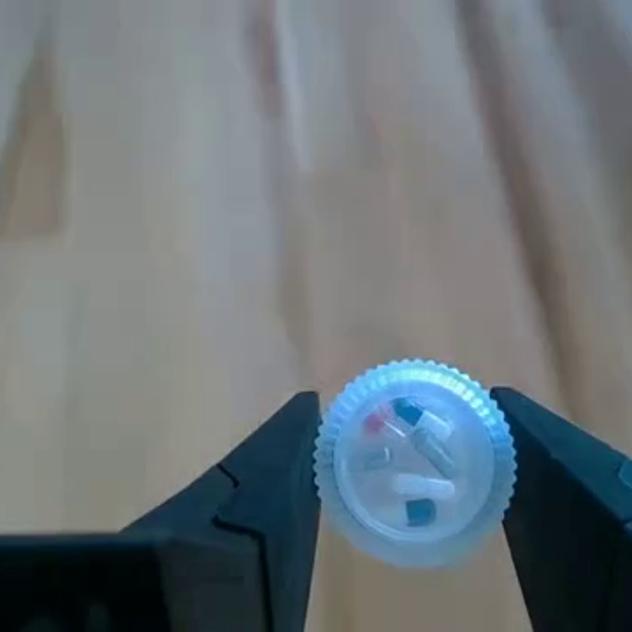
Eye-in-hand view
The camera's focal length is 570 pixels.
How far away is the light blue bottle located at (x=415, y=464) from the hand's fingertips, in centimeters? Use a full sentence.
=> Measured from the fingertips, the light blue bottle located at (x=415, y=464) is 2.2 centimeters away.
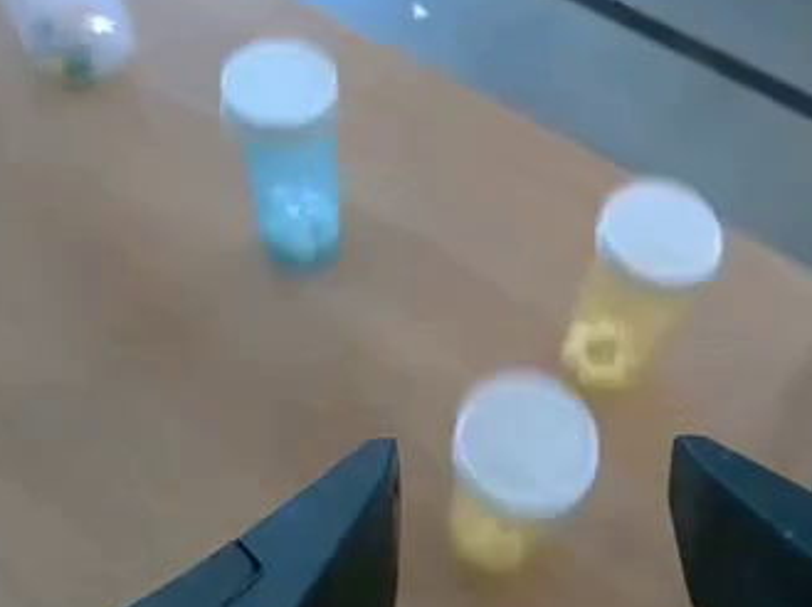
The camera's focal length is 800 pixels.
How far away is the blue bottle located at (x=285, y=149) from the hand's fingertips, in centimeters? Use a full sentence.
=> Measured from the fingertips, the blue bottle located at (x=285, y=149) is 11.0 centimeters away.
